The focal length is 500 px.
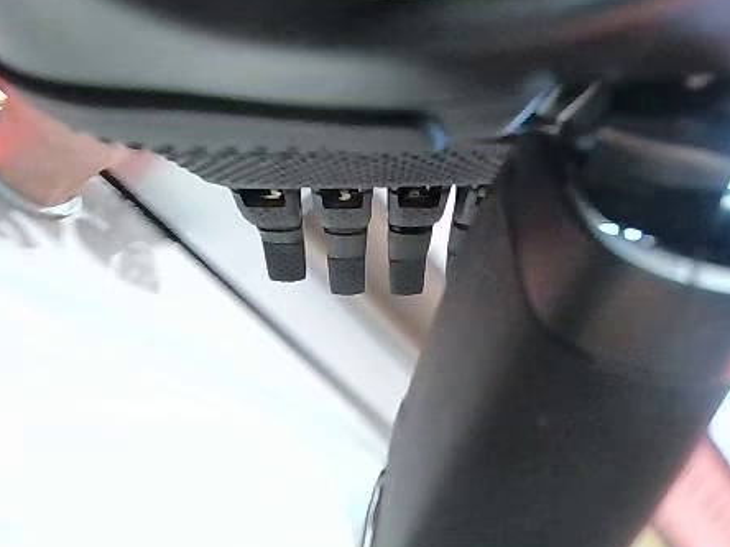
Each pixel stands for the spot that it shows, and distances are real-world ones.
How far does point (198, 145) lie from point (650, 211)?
0.053 m

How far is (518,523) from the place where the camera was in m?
0.062

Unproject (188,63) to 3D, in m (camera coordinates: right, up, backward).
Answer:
(-0.018, 0.021, -0.052)

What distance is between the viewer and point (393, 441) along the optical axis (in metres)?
0.080

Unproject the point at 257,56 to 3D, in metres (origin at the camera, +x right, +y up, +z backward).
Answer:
(-0.010, 0.021, -0.050)

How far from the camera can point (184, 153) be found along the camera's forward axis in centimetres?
6.9

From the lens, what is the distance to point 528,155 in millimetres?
53

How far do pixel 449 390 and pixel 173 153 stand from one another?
0.159 feet

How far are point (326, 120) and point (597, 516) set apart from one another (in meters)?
0.056

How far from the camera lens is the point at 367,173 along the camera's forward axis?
77 mm

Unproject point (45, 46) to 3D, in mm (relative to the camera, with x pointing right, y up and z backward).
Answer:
(-32, 23, -52)

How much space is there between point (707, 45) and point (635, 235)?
18 millimetres

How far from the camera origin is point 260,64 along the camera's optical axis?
0.051 metres

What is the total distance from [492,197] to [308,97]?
0.023 meters

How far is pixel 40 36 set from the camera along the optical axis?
0.051m

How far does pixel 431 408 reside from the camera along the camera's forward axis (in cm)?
6.5

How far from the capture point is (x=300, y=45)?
0.161 feet

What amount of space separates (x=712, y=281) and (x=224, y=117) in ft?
0.171
